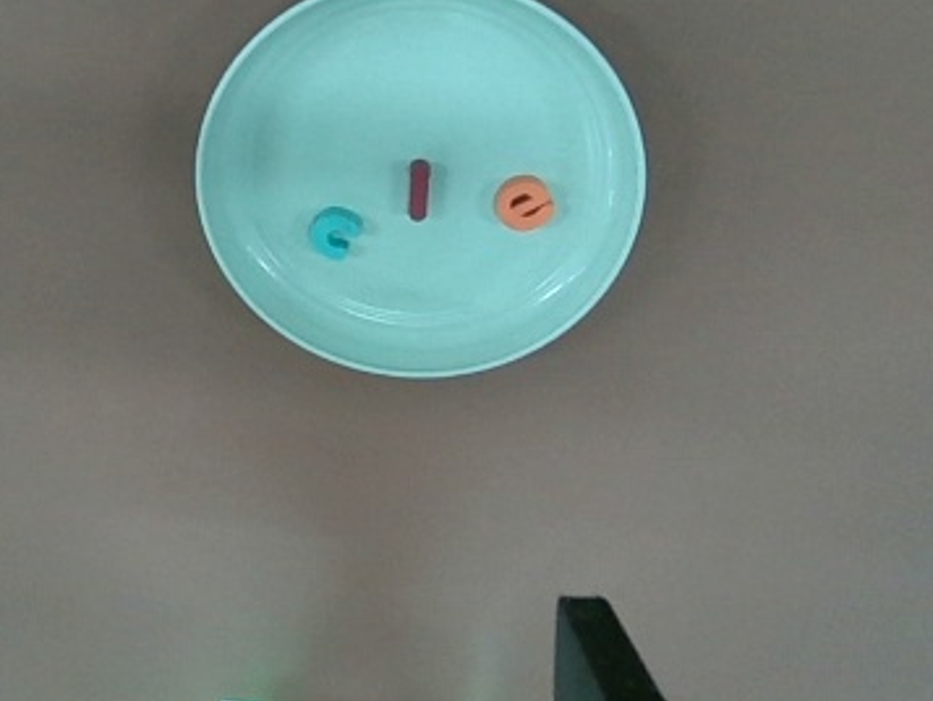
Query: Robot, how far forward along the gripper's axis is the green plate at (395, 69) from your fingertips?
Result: Around 28.8 cm.
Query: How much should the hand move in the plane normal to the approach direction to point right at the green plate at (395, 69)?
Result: 4.1 cm right; 11.0 cm up.
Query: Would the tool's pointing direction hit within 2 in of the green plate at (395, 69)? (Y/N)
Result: N.
